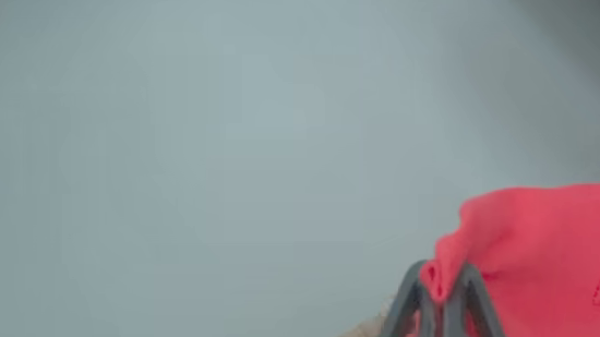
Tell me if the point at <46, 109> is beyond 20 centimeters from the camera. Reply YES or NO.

YES

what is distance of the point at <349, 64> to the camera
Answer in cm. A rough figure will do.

41 centimeters or so.

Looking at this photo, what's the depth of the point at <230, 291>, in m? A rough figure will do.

I'd say 0.33 meters.

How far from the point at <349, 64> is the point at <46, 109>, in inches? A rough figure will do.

Looks like 8 inches.

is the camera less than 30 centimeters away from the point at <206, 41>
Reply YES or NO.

NO

